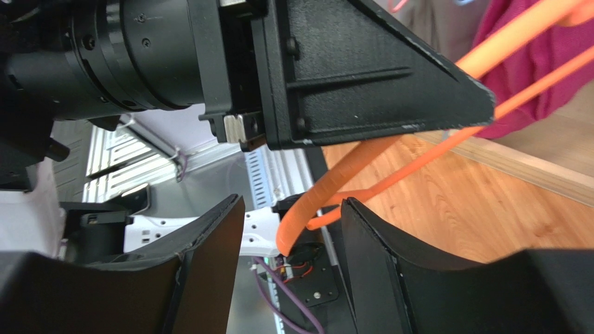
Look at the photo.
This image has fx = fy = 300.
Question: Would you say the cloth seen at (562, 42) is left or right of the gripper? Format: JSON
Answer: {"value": "right"}

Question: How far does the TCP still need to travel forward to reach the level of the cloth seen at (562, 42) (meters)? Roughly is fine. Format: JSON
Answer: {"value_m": 0.17}

